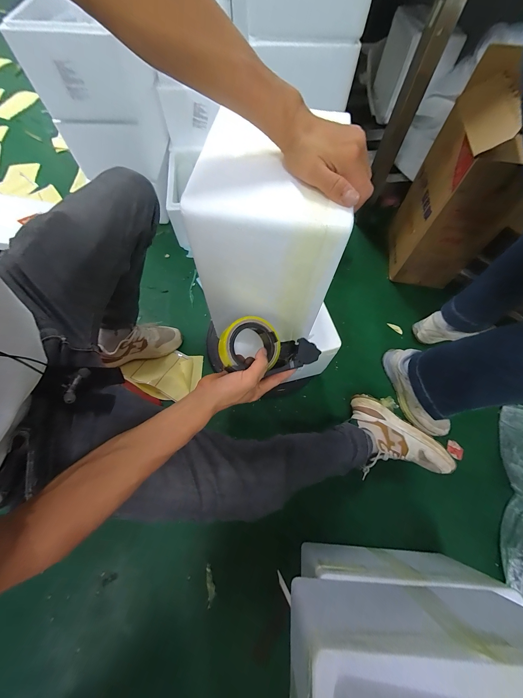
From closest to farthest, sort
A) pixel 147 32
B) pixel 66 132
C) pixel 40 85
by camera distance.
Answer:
pixel 147 32
pixel 40 85
pixel 66 132

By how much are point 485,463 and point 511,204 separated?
705 millimetres

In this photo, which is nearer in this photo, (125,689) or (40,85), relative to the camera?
(125,689)

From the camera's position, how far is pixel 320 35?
56.6 centimetres

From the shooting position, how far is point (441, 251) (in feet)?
2.701

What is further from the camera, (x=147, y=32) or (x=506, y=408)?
(x=506, y=408)

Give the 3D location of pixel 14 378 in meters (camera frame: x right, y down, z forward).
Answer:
(-0.243, 0.029, 0.247)

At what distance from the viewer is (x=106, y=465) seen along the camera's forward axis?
0.998 feet

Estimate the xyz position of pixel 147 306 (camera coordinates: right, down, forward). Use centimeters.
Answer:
(-41.5, -15.4, 90.8)

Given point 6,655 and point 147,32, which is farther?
point 6,655

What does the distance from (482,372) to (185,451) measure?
1.844ft

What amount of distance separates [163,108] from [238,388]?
115.9 cm

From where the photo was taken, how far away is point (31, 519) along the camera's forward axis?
26.1 cm

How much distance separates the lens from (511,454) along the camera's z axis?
2.268 feet

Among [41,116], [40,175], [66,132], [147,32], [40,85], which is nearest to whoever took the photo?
[147,32]

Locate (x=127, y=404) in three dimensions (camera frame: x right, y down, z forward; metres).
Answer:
(-0.228, 0.095, 0.425)

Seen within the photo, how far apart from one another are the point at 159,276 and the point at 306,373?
67.1 centimetres

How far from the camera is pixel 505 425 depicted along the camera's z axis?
737 millimetres

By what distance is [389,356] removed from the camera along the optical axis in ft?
2.599

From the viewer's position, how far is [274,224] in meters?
0.296

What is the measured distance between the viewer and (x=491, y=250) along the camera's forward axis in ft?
2.686

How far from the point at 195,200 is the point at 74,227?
300mm

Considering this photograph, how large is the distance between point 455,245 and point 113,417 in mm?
1030
